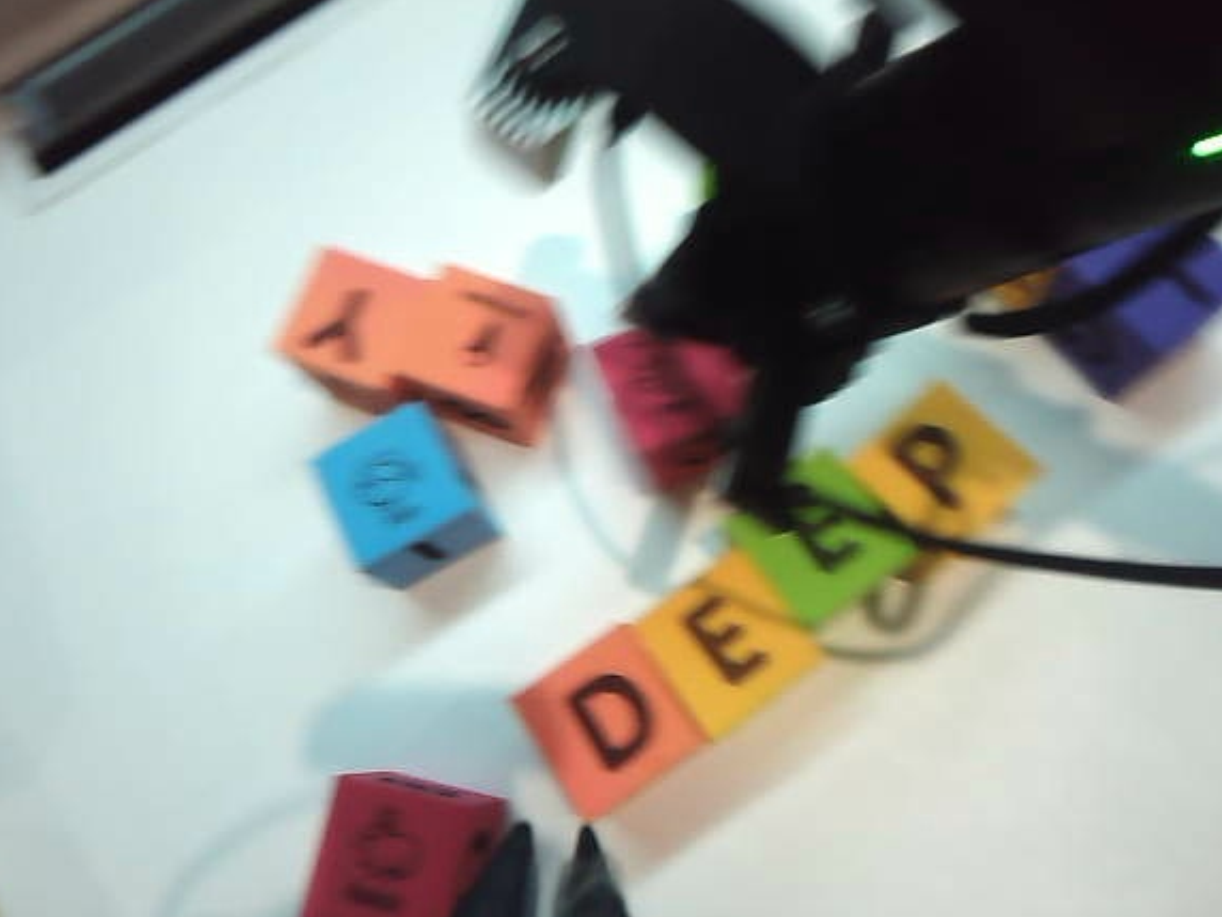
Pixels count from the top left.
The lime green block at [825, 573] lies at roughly 34.3 cm from the camera.
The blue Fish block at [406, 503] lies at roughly 36.7 cm from the camera.
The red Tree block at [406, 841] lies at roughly 33.4 cm from the camera.
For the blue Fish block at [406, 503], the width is 5.2 cm.
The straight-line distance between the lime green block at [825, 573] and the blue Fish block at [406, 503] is 15.8 cm.
